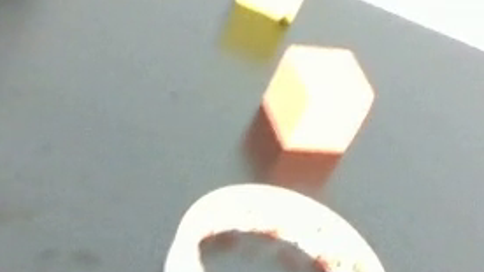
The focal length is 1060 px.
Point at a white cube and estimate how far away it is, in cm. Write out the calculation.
Location: (320, 93)
Edges: (264, 96), (371, 103)
Apparent span = sqrt((371 - 264)**2 + (103 - 96)**2) = 107 px
True span ~ 5.6 cm
Depth = focal length * true span / apparent span = 1060 * 5.6 / 107 = 55.5 cm
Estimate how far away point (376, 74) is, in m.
0.619
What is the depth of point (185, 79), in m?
0.549
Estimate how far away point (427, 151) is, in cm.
58.5
